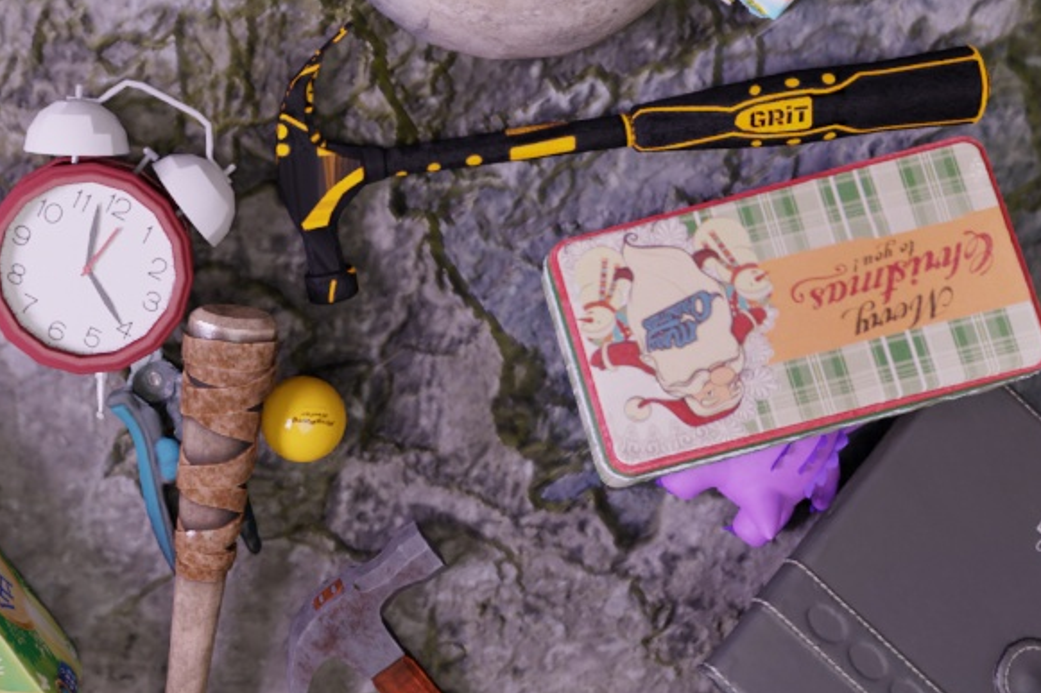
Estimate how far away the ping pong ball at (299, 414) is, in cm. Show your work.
Edges: (304, 375), (304, 462)
Real size parallel to the image plane: about 4.0 cm
Size in pixels = 462 - 375 = 87 px
Focal length: about 1640 px
Distance from the camera = focal length * real size / size in pixels = 1640 * 4.0 / 87 = 75.4 cm
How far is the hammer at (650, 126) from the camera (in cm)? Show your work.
Edges: (300, 243), (974, 49)
Real size parallel to the image plane: about 31.4 cm
Size in pixels = sqrt((974 - 300)^2 + (243 - 49)^2) = 701 px
Distance from the camera = focal length * real size / size in pixels = 1640 * 31.4 / 701 = 73.5 cm
